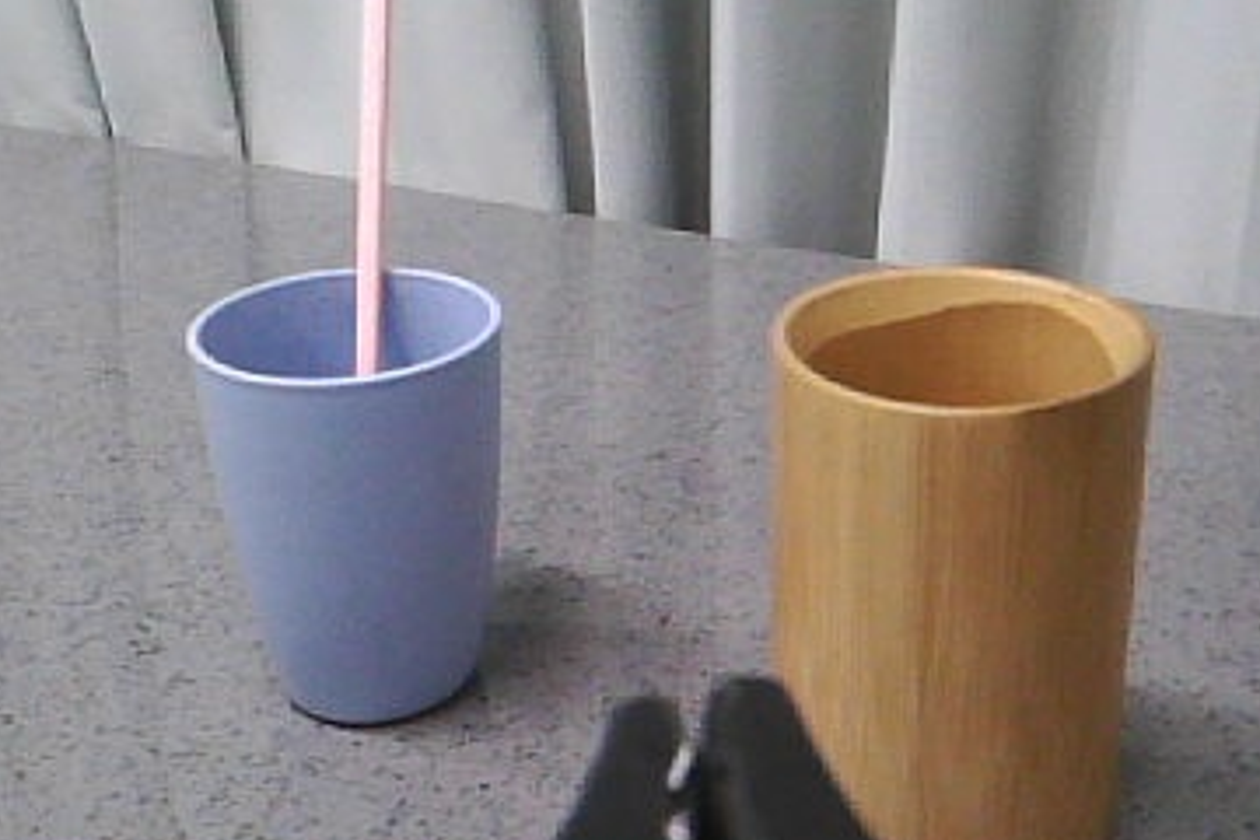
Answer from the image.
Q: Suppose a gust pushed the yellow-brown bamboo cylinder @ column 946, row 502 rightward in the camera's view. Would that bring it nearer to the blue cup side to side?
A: No.
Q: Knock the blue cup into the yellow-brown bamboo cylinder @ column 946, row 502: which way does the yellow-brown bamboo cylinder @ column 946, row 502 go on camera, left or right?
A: Right.
